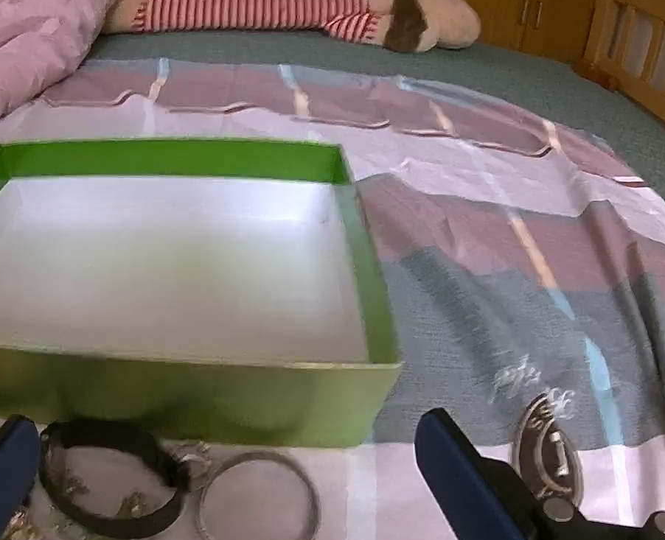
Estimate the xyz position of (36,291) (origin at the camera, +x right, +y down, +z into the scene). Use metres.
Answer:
(-0.202, 0.014, 0.265)

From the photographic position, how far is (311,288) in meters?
0.31

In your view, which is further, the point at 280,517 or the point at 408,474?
the point at 408,474

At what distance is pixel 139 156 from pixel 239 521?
261mm

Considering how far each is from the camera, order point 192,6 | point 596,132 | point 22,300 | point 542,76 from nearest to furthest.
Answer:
point 22,300 → point 596,132 → point 192,6 → point 542,76

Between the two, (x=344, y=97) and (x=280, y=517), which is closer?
(x=280, y=517)

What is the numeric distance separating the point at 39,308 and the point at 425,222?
1.002 ft

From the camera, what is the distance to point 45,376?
16.7cm

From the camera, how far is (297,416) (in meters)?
0.20

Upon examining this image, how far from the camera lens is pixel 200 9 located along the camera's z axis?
2.810ft

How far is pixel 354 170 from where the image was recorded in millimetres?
441

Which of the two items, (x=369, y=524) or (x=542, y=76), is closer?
(x=369, y=524)

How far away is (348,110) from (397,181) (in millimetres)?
203

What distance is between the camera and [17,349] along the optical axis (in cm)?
15.3

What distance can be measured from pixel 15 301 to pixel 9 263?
0.146 ft

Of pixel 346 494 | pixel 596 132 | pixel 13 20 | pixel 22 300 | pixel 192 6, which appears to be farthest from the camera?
pixel 192 6

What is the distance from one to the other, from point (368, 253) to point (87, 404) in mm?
162

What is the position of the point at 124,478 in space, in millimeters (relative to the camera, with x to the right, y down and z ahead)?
(-98, 103, 189)

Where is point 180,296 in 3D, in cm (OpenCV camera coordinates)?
(-9.9, 1.7, 28.6)

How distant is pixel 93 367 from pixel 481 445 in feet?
0.69

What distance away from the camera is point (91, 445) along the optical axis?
0.20 meters

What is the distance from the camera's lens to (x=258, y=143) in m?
0.32

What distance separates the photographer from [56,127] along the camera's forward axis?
0.46m
